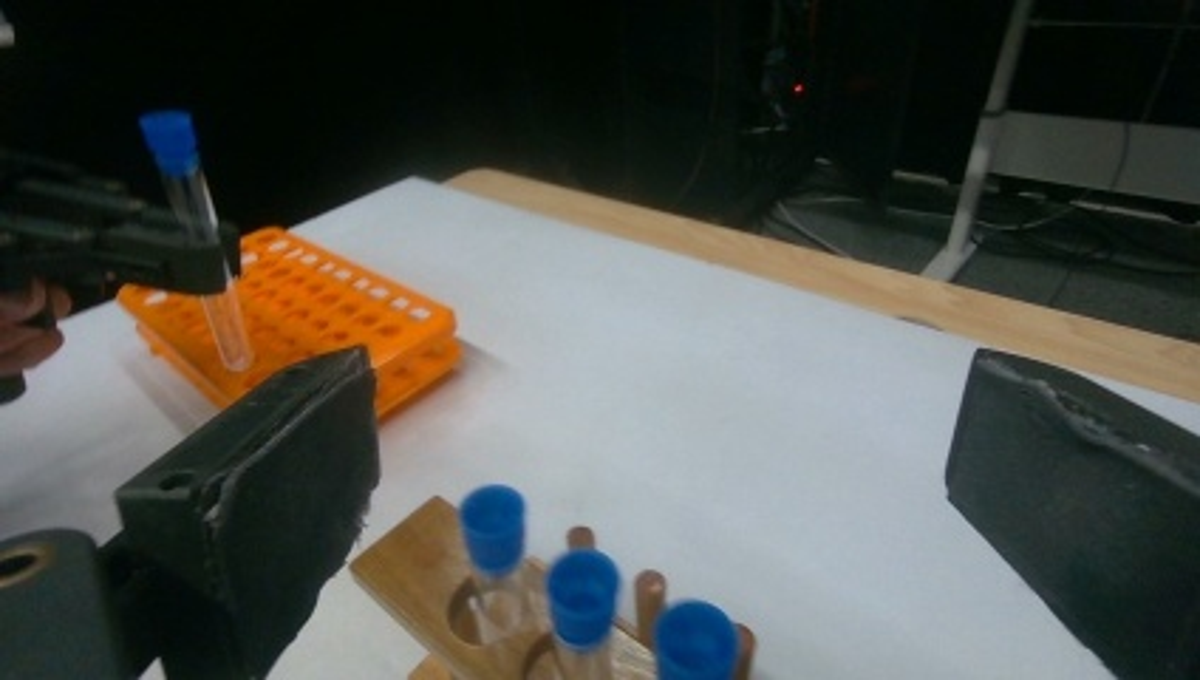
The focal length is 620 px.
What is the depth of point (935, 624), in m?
0.241
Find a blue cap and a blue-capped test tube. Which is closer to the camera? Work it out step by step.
Blue cap: pixel (581, 579), depth ≈ 13.3 cm
Blue-capped test tube: pixel (168, 134), depth ≈ 22.0 cm
Comparison: 13.3 < 22.0
Answer: blue cap
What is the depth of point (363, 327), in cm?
36.9
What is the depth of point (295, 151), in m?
1.194
